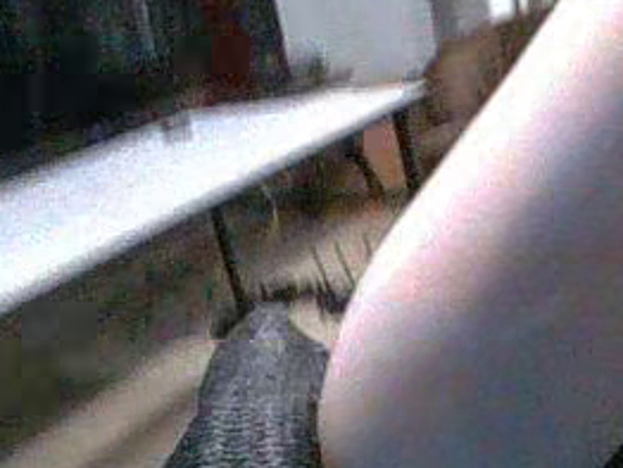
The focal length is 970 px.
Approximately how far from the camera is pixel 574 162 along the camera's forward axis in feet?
0.203

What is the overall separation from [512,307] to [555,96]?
0.047 feet

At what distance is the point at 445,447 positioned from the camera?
0.067 meters

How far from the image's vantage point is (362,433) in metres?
0.070

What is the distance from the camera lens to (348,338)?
0.074 metres

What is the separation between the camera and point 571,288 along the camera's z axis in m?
0.063

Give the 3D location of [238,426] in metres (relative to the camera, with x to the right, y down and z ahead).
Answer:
(-0.006, 0.015, 0.074)

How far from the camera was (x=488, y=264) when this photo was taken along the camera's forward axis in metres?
0.064

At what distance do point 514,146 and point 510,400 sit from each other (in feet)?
0.057

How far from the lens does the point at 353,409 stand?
71 millimetres

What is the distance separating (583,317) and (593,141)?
0.038ft

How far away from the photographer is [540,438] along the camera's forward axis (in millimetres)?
66

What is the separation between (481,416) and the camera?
0.066 m

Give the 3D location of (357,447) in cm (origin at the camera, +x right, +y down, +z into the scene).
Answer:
(0.3, 1.6, 7.0)

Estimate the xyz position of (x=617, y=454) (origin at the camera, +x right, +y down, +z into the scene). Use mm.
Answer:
(23, 16, 69)
